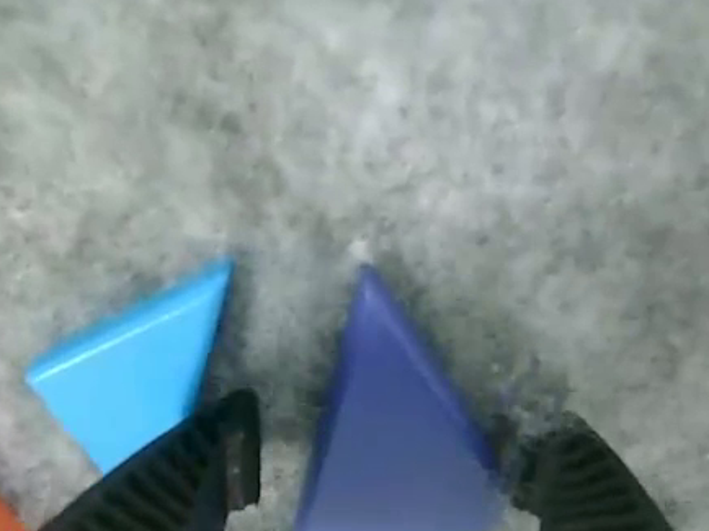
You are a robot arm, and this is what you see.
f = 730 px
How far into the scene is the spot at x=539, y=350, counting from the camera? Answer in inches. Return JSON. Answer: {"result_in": 4.4}
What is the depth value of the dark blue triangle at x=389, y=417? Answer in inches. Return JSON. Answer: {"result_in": 4.3}
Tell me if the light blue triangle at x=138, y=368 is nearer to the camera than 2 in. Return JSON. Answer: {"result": false}
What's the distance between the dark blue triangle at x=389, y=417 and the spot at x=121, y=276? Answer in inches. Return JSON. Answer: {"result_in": 1.7}
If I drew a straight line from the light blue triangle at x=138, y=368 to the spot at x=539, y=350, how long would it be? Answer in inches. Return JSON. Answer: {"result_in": 2.3}
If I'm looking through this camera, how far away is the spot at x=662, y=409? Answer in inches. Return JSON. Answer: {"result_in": 4.6}
